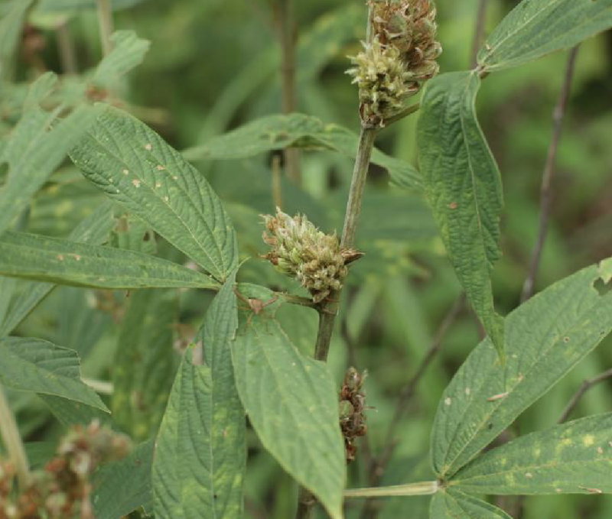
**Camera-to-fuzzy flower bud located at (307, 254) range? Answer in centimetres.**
It's 35.0 cm away.

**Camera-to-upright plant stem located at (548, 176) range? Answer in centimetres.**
I'd estimate 52.2 cm.

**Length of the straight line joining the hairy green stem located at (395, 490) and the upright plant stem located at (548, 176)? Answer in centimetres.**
My estimate is 19.9 cm.

